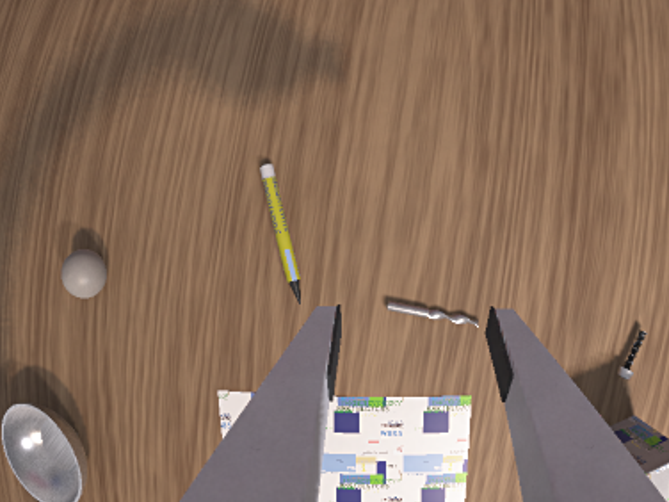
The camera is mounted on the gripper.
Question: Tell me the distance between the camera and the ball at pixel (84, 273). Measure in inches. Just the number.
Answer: 13.1

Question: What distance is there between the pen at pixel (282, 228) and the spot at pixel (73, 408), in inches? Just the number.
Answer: 11.3

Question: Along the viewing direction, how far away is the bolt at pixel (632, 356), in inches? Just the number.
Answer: 11.9

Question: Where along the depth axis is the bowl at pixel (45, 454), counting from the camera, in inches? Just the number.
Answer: 14.9

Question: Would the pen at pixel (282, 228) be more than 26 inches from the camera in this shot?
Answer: no

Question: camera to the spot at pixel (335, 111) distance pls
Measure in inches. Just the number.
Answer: 13.5

